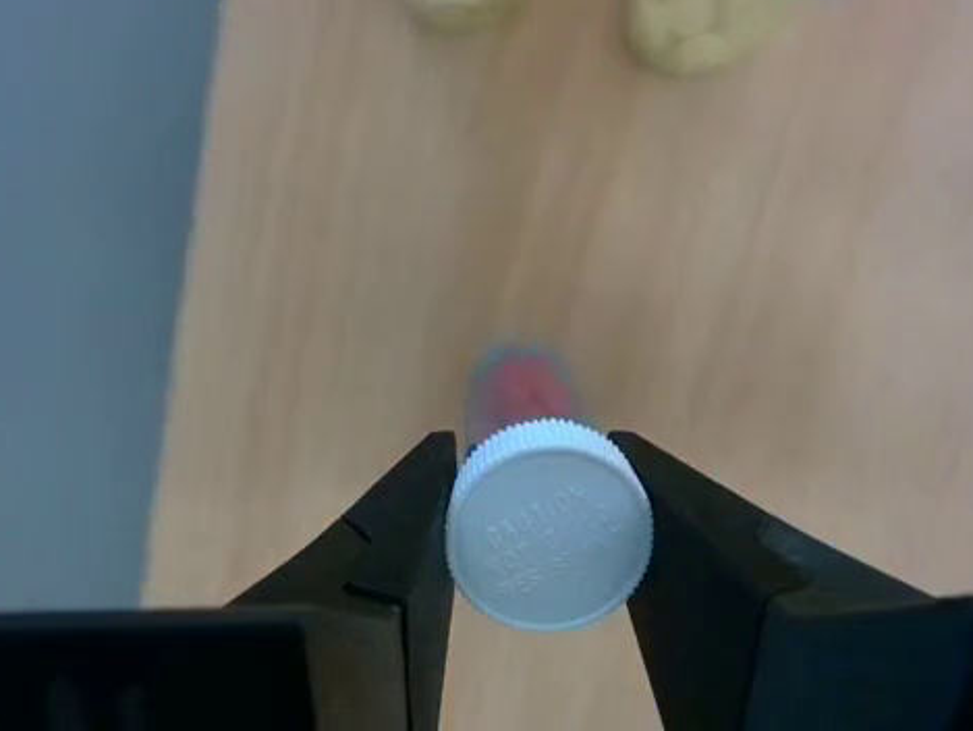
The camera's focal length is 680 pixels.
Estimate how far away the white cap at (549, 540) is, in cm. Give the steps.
Actual size: about 2.6 cm
Opposite edges: (549, 420), (549, 630)
Apparent size = 630 - 420 = 210 px
Depth = focal length * actual size / apparent size = 680 * 2.6 / 210 = 8.4 cm
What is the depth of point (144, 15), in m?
0.166
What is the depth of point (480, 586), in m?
0.082
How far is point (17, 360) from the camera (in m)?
0.182
